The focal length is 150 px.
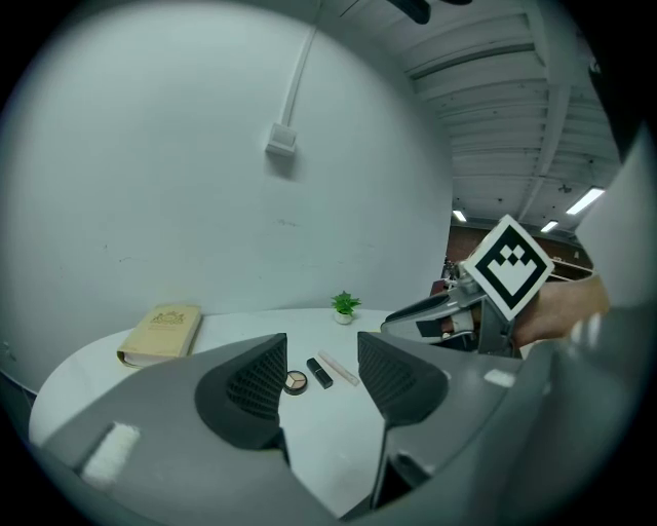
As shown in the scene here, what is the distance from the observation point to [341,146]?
0.555 meters

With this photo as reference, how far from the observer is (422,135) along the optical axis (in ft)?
2.962

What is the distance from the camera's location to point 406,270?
41.43 inches

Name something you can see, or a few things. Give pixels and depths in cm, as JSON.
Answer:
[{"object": "round compact", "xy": [296, 381], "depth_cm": 25.5}]

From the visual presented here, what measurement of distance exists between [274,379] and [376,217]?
79.3cm

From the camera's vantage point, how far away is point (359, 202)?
26.42 inches

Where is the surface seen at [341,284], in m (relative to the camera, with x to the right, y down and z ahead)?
(0.077, 0.106, 0.708)

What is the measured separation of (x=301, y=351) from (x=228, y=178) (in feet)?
1.727

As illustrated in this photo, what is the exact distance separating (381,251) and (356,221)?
0.845ft

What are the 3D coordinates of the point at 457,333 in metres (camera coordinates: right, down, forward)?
(0.131, 0.072, 0.117)

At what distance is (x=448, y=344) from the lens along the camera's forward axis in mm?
123

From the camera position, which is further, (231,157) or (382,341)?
(231,157)

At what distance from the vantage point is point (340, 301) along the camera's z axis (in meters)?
0.509

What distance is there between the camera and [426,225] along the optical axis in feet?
3.695

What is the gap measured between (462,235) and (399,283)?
508.3 centimetres

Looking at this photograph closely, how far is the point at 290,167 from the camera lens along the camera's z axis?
1.542ft

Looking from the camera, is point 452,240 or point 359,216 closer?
point 359,216

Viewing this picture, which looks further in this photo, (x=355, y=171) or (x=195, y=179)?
(x=355, y=171)
